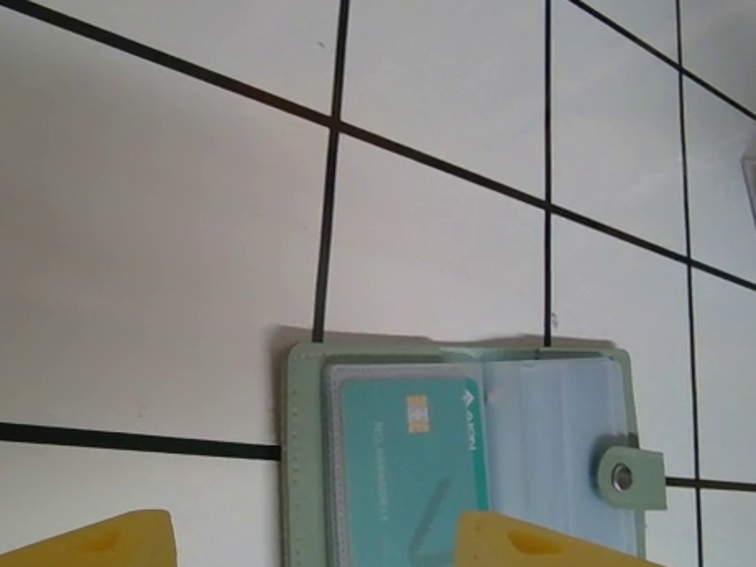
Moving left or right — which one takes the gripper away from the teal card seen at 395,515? left
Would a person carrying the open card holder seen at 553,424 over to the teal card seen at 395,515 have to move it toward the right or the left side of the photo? left
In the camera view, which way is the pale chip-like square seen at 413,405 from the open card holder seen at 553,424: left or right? left
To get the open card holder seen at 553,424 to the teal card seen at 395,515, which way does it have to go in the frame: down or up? down
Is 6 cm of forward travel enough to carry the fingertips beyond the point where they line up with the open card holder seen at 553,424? nope
